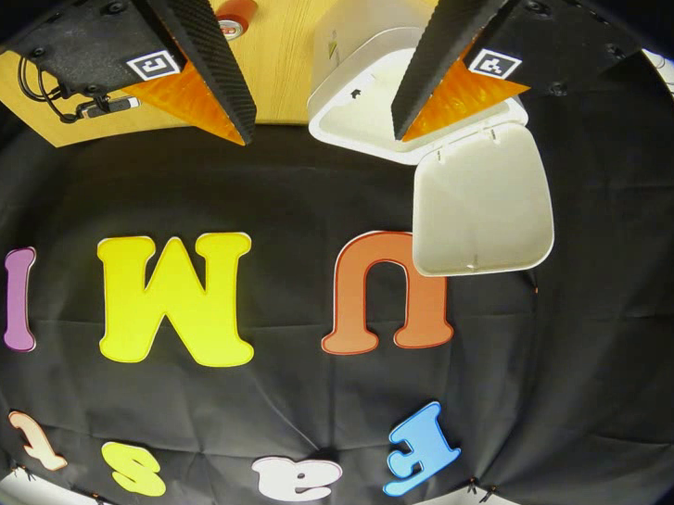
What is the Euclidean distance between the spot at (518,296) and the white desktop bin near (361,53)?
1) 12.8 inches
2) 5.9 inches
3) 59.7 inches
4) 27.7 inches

4)

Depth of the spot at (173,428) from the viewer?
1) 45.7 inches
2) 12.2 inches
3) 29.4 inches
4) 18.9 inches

4)

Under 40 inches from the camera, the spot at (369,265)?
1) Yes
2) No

1)

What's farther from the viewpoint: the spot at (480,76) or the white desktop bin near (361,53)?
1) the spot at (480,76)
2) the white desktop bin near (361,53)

2)

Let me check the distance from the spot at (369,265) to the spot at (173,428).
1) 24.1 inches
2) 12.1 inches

1)

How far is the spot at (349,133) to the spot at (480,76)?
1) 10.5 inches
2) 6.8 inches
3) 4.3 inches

1)

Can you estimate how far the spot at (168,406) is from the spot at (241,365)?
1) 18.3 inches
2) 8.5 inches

2)

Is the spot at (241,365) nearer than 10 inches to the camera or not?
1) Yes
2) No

2)

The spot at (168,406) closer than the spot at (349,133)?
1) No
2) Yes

1)

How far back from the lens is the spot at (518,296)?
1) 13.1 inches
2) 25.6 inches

2)

